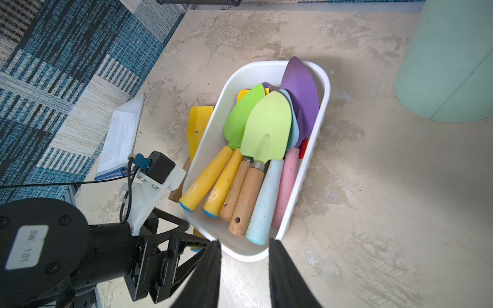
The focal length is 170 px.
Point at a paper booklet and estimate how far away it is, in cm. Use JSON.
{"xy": [125, 118], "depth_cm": 55.9}
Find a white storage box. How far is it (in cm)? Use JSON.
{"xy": [257, 73], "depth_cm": 28.2}
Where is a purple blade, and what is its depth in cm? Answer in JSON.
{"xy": [298, 82], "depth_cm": 23.4}
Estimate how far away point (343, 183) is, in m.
0.227
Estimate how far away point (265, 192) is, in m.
0.215
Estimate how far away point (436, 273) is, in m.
0.170
